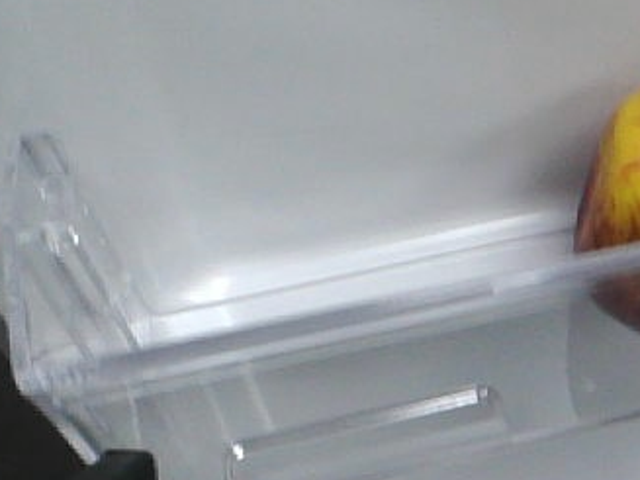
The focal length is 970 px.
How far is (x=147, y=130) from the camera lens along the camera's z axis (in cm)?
26.7

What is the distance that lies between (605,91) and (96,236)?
0.502ft

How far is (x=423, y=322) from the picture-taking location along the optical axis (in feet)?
0.799

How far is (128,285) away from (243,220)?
39 millimetres

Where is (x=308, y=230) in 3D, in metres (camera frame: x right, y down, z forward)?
(-0.003, -0.003, 0.309)

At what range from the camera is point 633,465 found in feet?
1.624

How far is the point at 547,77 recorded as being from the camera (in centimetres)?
27.9

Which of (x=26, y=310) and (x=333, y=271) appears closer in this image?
(x=26, y=310)

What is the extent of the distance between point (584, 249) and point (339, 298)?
0.262ft

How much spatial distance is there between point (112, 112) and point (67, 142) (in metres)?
0.014

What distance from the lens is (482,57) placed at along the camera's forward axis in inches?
10.64

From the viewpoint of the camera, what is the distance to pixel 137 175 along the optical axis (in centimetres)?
27.7

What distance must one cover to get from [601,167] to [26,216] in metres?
0.152

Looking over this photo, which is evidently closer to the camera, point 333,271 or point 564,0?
point 564,0

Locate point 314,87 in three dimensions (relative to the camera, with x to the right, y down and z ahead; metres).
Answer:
(-0.001, -0.042, 0.270)

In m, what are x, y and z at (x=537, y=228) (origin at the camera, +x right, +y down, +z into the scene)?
(0.073, -0.004, 0.318)

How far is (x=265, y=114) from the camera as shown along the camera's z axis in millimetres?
273

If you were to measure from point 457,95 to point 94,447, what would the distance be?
0.449ft

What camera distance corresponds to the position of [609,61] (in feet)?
0.910

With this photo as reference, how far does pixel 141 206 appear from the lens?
0.285m
